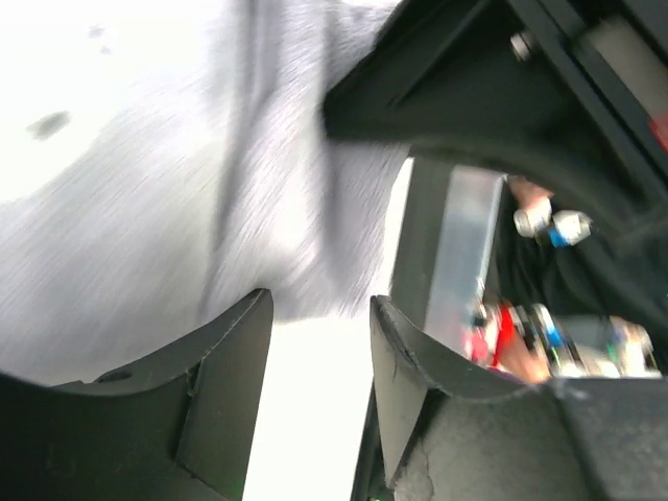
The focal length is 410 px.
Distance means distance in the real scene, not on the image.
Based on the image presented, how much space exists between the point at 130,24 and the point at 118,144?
32 mm

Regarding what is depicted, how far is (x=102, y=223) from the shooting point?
10.9 cm

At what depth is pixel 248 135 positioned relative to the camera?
14.7cm

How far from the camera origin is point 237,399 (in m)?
0.107

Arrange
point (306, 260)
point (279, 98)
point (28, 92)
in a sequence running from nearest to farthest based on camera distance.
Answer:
point (28, 92) < point (279, 98) < point (306, 260)

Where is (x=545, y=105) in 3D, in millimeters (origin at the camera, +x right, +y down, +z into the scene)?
(62, -44, 119)

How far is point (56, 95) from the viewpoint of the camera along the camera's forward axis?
0.309 ft

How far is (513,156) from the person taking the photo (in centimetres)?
12.7

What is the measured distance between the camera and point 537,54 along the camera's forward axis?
11.9 centimetres

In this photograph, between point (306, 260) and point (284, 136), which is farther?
point (306, 260)

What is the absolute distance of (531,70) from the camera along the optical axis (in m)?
0.122

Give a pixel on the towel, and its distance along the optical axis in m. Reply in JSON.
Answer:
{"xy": [157, 209], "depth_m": 0.122}

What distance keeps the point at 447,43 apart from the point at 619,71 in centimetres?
5.3

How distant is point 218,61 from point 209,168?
0.113 ft

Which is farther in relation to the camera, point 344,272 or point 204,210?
point 344,272

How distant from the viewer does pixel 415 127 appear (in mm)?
143

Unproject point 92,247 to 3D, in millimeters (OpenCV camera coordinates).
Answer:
(-63, -2, 107)

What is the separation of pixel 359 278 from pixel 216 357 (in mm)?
110
